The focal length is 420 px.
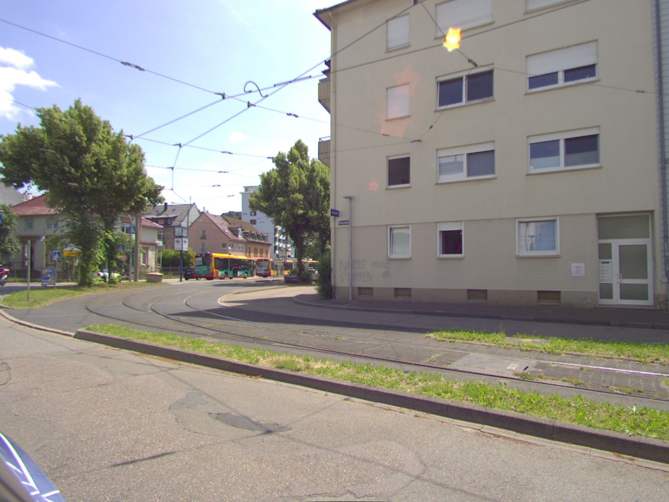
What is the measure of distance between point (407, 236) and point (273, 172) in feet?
101

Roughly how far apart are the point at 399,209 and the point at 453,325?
731 cm

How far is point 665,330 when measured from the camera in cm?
1106

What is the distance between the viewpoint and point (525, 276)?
15.3m

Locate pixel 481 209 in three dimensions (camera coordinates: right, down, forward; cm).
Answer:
(577, -158, 1612)

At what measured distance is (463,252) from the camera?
65.1ft

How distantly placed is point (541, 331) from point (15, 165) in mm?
28651

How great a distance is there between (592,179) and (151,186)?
107 feet

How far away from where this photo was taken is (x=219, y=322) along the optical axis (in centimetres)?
1204

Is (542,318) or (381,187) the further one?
(381,187)

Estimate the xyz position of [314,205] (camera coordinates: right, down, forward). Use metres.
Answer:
(-1.85, -4.26, 39.95)

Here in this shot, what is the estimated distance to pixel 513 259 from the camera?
15.5m

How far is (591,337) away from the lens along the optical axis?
9423 millimetres

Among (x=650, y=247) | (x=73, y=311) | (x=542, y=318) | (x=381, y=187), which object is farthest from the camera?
(x=381, y=187)

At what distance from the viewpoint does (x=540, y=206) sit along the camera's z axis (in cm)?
1507

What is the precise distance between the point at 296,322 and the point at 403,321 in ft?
11.1

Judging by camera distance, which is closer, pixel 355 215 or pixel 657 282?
pixel 657 282

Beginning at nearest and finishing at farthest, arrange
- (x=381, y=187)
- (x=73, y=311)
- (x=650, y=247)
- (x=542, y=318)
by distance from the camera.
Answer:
(x=542, y=318) < (x=650, y=247) < (x=73, y=311) < (x=381, y=187)

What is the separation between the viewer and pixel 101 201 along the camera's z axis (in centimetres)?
2727

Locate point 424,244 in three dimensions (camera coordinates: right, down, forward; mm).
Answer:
(3758, -242, 17291)

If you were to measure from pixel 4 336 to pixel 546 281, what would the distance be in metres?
16.1

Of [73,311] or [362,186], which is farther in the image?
[362,186]

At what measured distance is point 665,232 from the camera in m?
13.1
